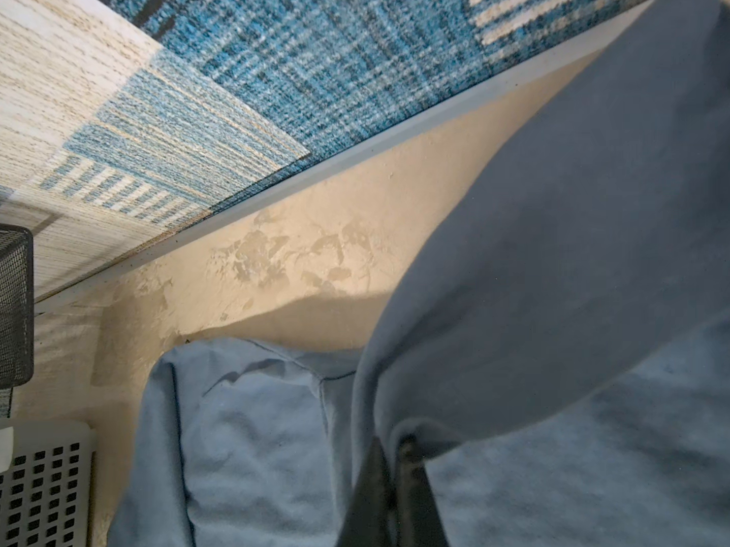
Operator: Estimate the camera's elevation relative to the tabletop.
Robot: 180 millimeters.
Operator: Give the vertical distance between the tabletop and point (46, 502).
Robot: 47 millimeters.
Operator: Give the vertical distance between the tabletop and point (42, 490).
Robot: 50 millimeters.
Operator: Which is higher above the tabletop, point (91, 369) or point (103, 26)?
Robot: Point (103, 26).
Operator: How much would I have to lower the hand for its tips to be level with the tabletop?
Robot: 93 millimeters.
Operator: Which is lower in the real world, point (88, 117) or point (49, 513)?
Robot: Point (49, 513).
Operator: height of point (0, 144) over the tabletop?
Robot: 125 millimeters.
